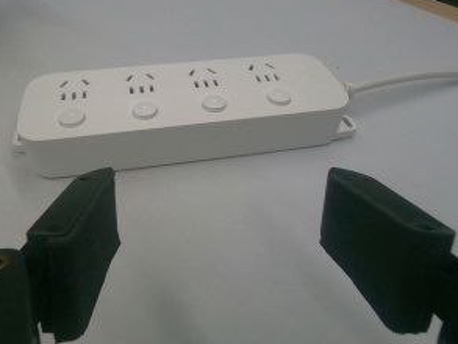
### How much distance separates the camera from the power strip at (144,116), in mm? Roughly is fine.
194 millimetres

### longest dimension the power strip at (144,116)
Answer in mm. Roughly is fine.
201 millimetres

